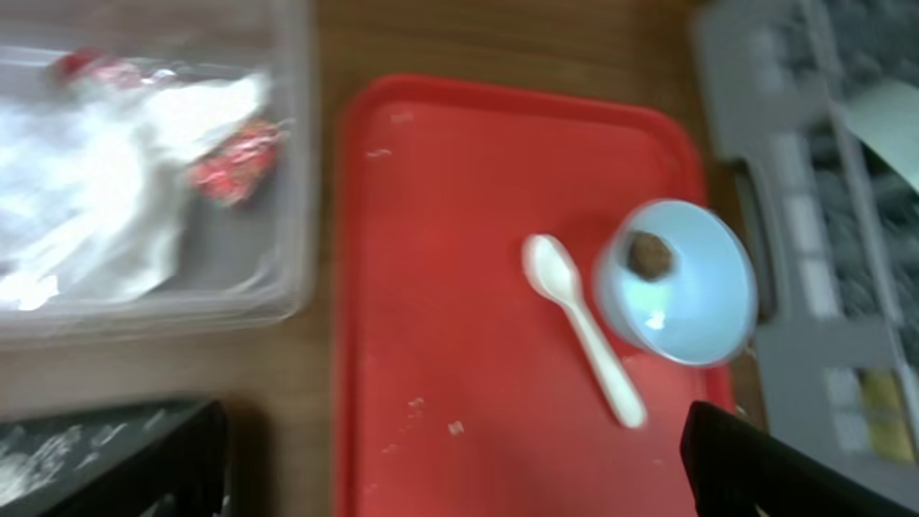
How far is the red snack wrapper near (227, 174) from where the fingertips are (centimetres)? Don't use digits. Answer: Twenty-six centimetres
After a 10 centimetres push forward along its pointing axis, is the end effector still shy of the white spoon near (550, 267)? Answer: Yep
